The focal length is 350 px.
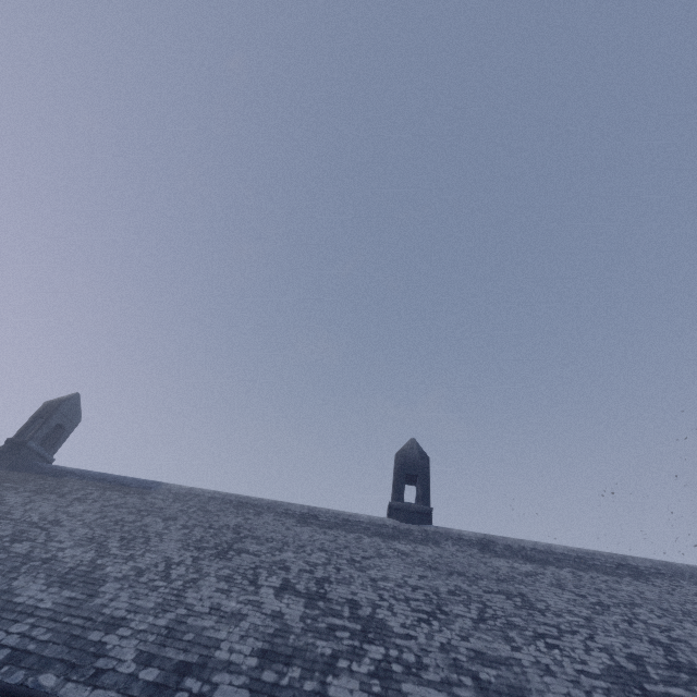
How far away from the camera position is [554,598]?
1070 centimetres

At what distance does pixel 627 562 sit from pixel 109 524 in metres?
18.9

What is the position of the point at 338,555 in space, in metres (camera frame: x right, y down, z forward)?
(-0.35, 7.08, 11.90)

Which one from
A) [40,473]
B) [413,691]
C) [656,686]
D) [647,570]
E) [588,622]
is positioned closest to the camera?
[413,691]

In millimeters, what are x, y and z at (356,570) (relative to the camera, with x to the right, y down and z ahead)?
(262, 7120, 11195)

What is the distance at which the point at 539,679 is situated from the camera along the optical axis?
7.79 meters

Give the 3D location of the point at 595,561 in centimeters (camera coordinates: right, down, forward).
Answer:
(915, 789, 1292)

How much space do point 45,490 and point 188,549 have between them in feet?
26.1

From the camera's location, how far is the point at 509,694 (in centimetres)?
736

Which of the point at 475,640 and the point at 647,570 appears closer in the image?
the point at 475,640

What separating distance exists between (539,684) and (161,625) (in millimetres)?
8679

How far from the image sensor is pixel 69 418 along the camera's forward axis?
19094mm

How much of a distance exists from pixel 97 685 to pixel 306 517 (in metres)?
8.32

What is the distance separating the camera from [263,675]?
7.24 metres

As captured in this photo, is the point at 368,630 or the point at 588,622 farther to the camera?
the point at 588,622

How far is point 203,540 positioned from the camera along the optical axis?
39.2 feet

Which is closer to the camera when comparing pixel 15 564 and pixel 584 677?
pixel 584 677

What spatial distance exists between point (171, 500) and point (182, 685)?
350 inches

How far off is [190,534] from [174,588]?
290 centimetres

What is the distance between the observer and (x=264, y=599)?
9.40 m

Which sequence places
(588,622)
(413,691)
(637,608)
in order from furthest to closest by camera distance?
(637,608) > (588,622) > (413,691)

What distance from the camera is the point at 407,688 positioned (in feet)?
23.7

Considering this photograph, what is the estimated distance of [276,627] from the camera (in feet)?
27.8
